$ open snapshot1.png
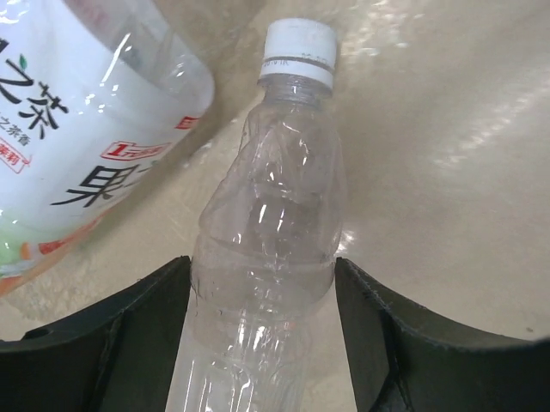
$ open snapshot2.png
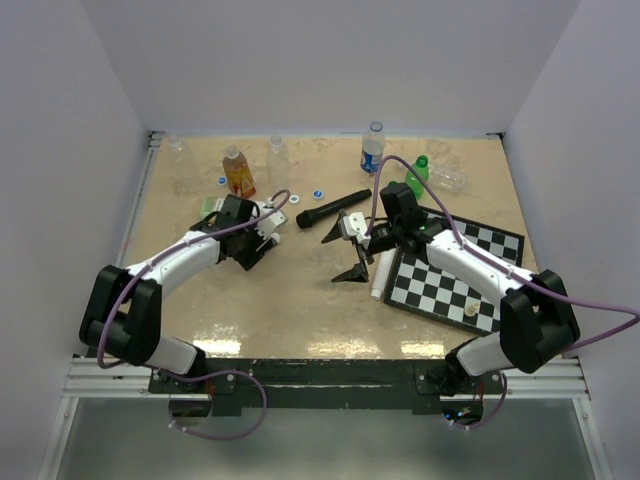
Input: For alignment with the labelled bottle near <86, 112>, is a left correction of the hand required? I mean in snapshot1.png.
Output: yes
